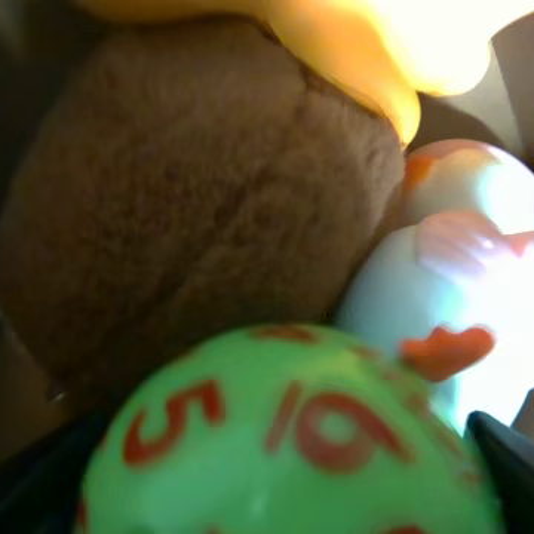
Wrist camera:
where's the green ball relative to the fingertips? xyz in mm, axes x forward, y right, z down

-31, 1, -11

